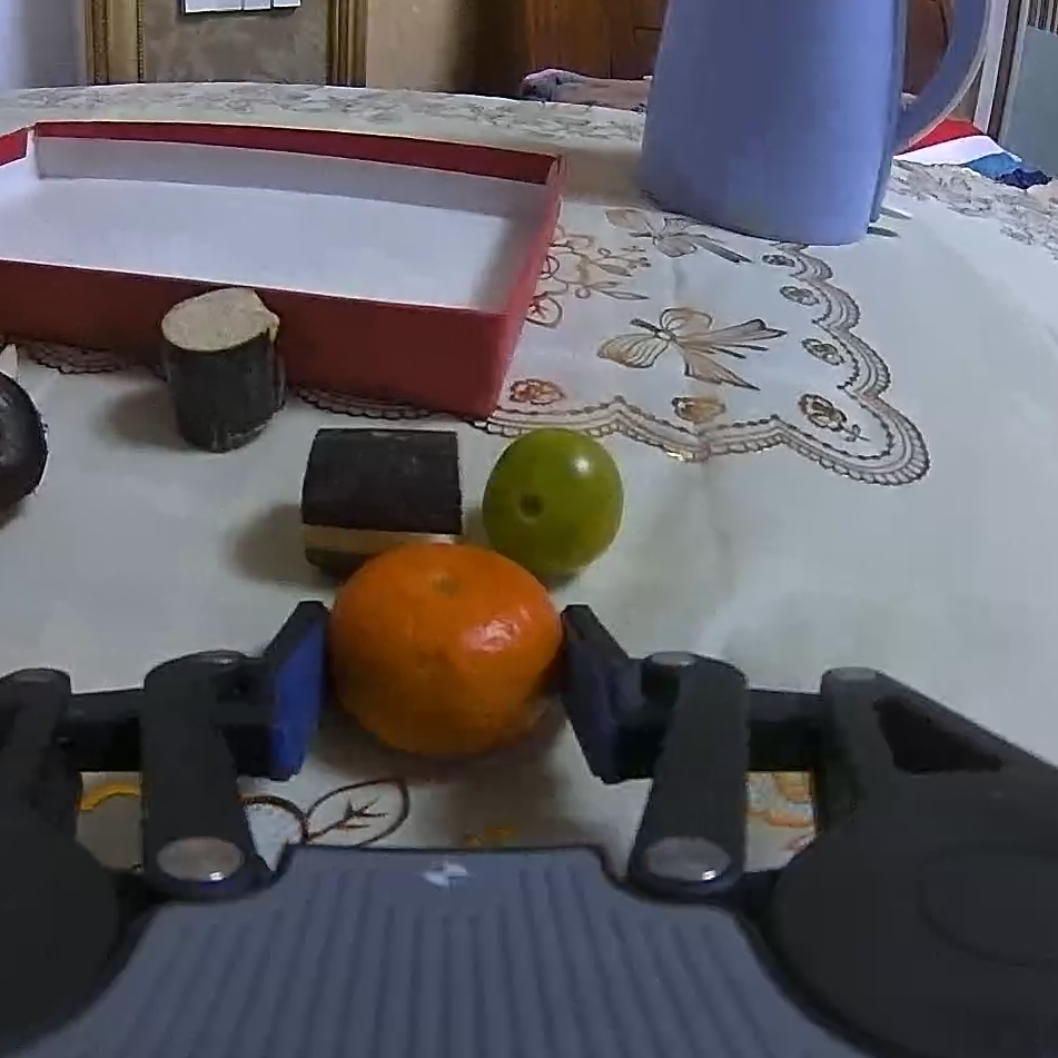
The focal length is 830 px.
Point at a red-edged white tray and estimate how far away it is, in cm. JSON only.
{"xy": [395, 258], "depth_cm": 34.5}
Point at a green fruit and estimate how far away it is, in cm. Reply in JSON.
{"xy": [555, 500], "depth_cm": 17.8}
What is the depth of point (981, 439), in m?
0.25
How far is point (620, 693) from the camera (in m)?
0.10
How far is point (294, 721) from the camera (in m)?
0.10
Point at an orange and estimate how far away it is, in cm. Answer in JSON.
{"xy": [444, 635], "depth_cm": 12.0}
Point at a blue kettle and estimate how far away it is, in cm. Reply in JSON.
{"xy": [778, 118], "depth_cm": 39.8}
